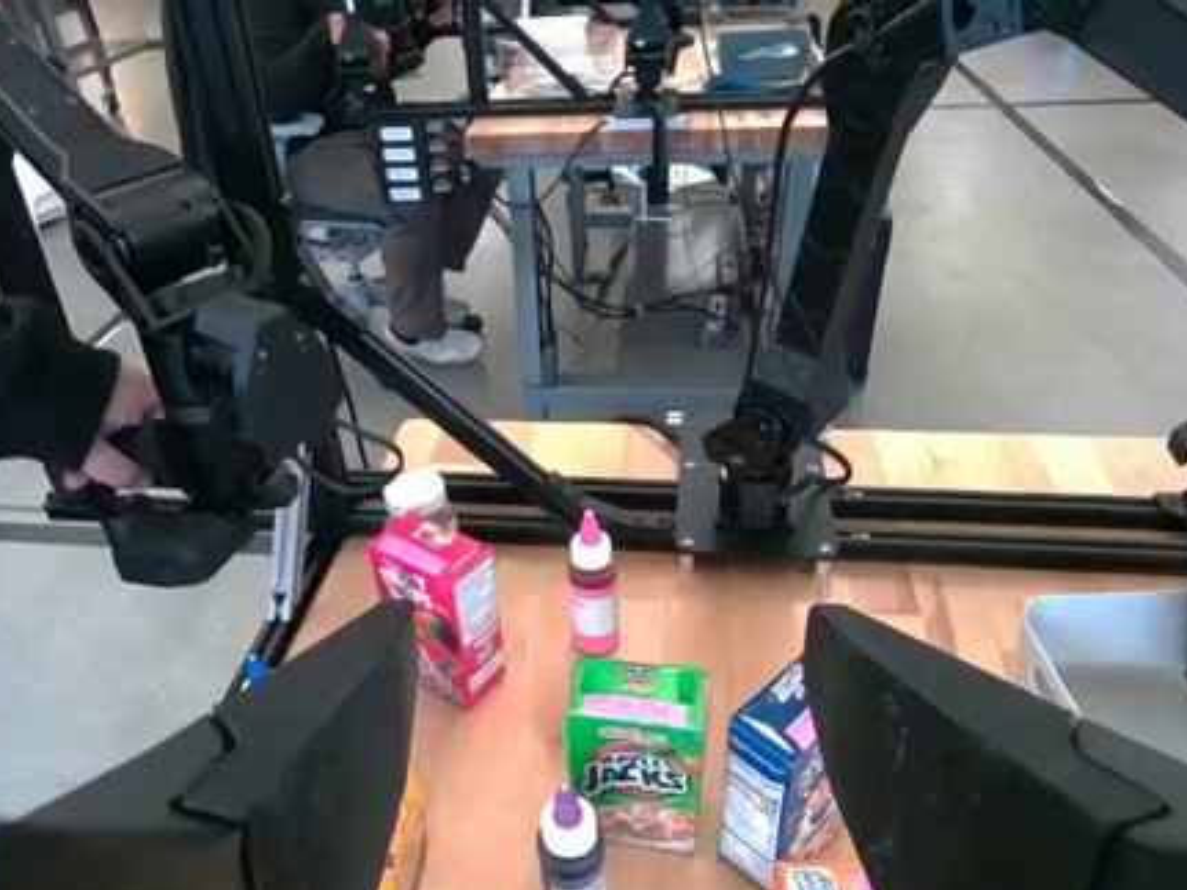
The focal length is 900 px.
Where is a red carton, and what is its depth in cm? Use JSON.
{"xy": [439, 574], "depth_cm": 55.9}
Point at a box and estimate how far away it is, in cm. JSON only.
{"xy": [634, 717], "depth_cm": 45.9}
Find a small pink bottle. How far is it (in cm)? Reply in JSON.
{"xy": [590, 546], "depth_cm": 60.6}
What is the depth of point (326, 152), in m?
2.33
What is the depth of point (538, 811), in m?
0.56
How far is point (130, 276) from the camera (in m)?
0.43
